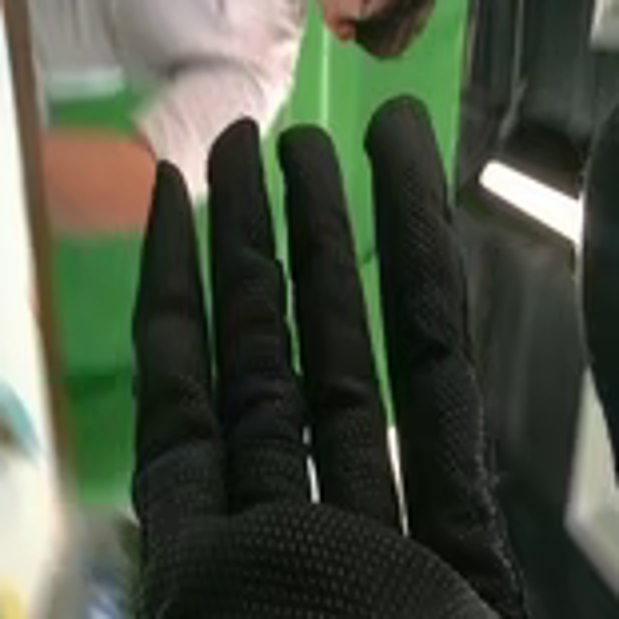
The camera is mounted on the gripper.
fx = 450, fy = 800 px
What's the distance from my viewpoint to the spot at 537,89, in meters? 2.069 m
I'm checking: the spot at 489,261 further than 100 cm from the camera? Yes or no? Yes
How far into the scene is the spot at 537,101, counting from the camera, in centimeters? 207.4 cm
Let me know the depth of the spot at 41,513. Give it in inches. 15.7 in
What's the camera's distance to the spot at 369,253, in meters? 1.388 m
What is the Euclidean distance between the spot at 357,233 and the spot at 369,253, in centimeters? 5.3 cm
